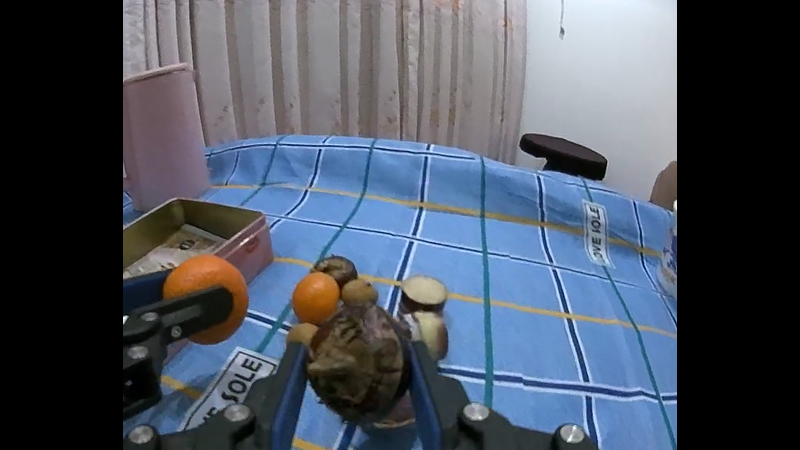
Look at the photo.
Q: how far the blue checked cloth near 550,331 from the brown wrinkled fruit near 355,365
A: About 19.6 cm apart.
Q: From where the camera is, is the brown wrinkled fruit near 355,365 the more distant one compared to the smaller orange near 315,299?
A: No.
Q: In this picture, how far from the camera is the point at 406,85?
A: Close to 147.0 cm.
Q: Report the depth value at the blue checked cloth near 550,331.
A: Around 23.1 cm.
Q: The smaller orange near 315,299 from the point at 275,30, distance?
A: Around 114.8 cm.
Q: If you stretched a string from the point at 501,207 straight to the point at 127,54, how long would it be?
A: I get 104.4 cm.
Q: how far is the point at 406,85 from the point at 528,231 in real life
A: approx 129.2 cm
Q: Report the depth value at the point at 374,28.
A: 126.3 cm from the camera.
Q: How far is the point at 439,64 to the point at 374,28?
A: Around 48.7 cm.
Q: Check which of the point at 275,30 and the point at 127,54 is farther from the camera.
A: It's the point at 275,30.
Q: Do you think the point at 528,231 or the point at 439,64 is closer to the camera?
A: Closer: the point at 528,231
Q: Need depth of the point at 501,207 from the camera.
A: Maybe 39.5 cm.
